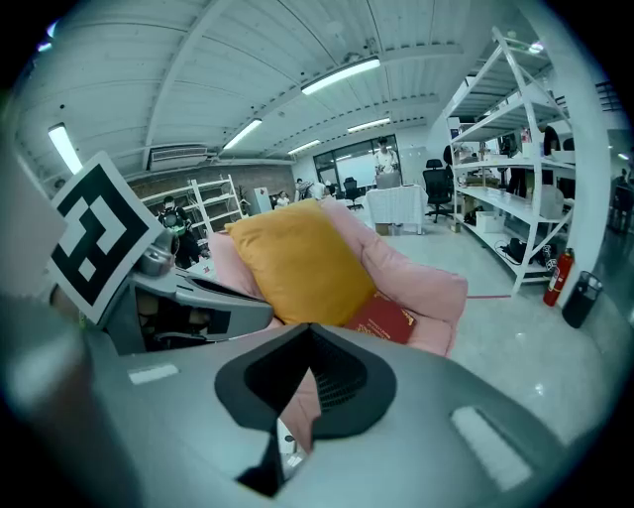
1. Is the spot at (x=244, y=139) further back in the scene than the book at (x=381, y=318)?
yes
2. Depth check: which is nearer the camera, the spot at (x=298, y=249) or the spot at (x=442, y=220)?
the spot at (x=298, y=249)
3. What is the depth value of the spot at (x=406, y=174)?
4.12 m
4. Could you figure out which of the spot at (x=238, y=161) and the spot at (x=442, y=246) is farther away?
the spot at (x=238, y=161)
